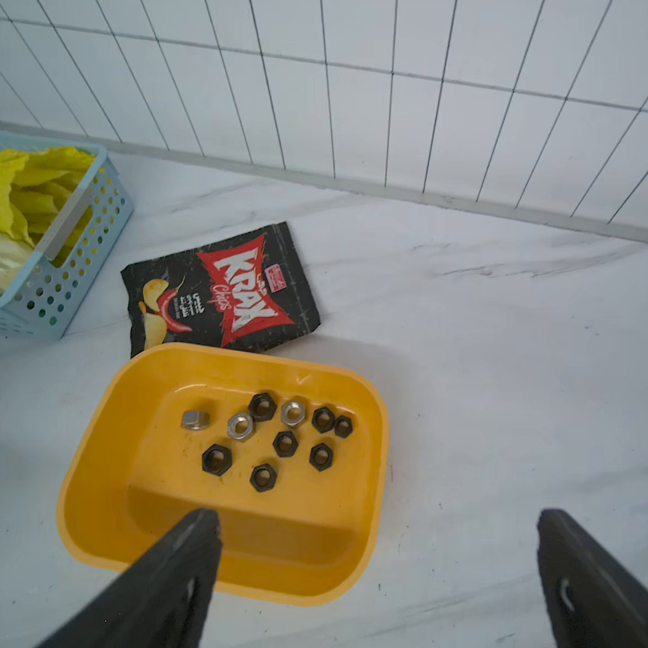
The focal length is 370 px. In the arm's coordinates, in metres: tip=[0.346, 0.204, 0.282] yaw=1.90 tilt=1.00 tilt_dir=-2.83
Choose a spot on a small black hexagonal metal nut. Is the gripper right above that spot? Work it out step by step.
Small black hexagonal metal nut: pixel (218, 453)
Where the gripper would land: (372, 545)
Error right in the picture ≈ -0.148 m
Error up in the picture ≈ 0.071 m
Picture right, in the arm's axes = (cos(yaw), sin(yaw)) = (cos(1.90), sin(1.90)) = (-0.323, 0.946)
Picture up, in the arm's axes = (-sin(yaw), cos(yaw)) = (-0.946, -0.323)
Move = error right × picture right + error up × picture up = -0.148 × (-0.323, 0.946) + 0.071 × (-0.946, -0.323) = (-0.019, -0.163) m
Goal = tip + move = (0.346, 0.204) + (-0.019, -0.163) = (0.327, 0.041) m
Length of the move = √((-0.019)² + (-0.163)²) = 0.164 m
Lined up (within 0.02 m)? 0.164 ≥ 0.02, so no
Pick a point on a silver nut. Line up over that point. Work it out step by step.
Silver nut: pixel (240, 424)
Where the gripper would land: (372, 545)
Error right in the picture ≈ -0.132 m
Error up in the picture ≈ 0.097 m
Picture right, in the arm's axes = (cos(yaw), sin(yaw)) = (cos(1.90), sin(1.90)) = (-0.323, 0.946)
Picture up, in the arm's axes = (-sin(yaw), cos(yaw)) = (-0.946, -0.323)
Move = error right × picture right + error up × picture up = -0.132 × (-0.323, 0.946) + 0.097 × (-0.946, -0.323) = (-0.049, -0.156) m
Goal = tip + move = (0.346, 0.204) + (-0.049, -0.156) = (0.297, 0.048) m
Length of the move = √((-0.049)² + (-0.156)²) = 0.164 m
Lined up before the move (within 0.02 m)? 0.164 ≥ 0.02, so no
